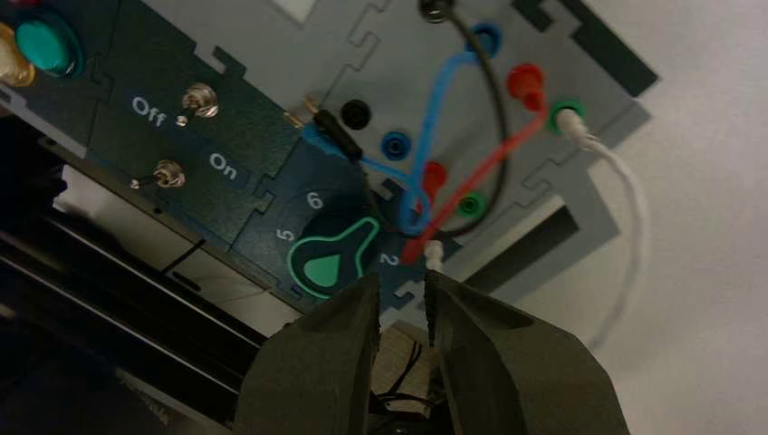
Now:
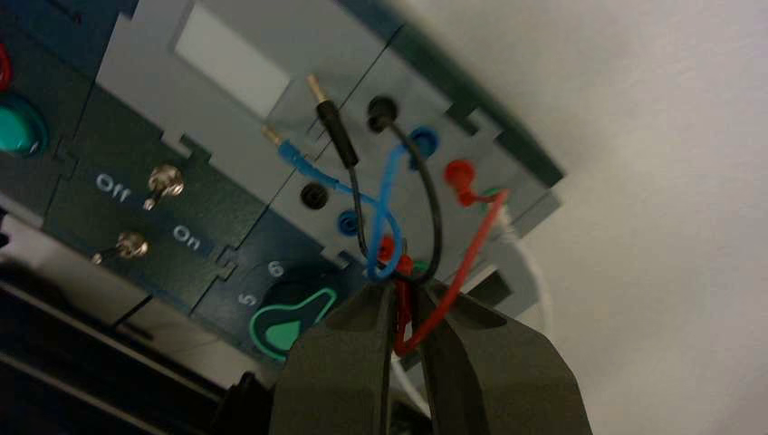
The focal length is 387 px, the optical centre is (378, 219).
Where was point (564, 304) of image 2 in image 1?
[631, 259]
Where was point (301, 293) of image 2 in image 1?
[341, 224]
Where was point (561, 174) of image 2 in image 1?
[651, 79]
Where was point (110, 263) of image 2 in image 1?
[149, 193]
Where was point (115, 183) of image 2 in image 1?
[151, 106]
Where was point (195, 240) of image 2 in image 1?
[231, 169]
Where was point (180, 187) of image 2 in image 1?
[215, 108]
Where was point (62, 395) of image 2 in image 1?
[116, 331]
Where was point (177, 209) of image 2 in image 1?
[212, 134]
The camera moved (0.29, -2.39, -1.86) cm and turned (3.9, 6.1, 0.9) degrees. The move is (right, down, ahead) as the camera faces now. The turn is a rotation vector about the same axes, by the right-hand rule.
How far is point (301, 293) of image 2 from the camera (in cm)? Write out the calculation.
In image 1: (341, 224)
Lens distortion: small
With the camera's turn undone = (341, 224) rotated by (-3.9, -6.1, -0.9) degrees = (299, 252)
Parallax in y = 252 - 293 = -41 px
Pixels from centre = 252 - 219 = 33 px
Depth = (focal length · move down - pixels from centre · move ahead) / parallax = (387 · (-2.39) - 33 · (-1.86)) / (-41) = (-924.93 - (-61.38)) / (-41) = -863.55 / (-41) = 21.1 cm
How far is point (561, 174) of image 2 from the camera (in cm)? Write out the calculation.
In image 1: (651, 79)
Lens distortion: small
With the camera's turn undone = (651, 79) rotated by (-3.9, -6.1, -0.9) degrees = (587, 112)
Parallax in y = 112 - 174 = -62 px
Pixels from centre = 112 - 219 = -107 px
Depth = (focal length · move down - pixels from centre · move ahead) / parallax = (387 · (-2.39) - (-107) · (-1.86)) / (-62) = (-924.93 - 199.02) / (-62) = -1123.95 / (-62) = 18.1 cm
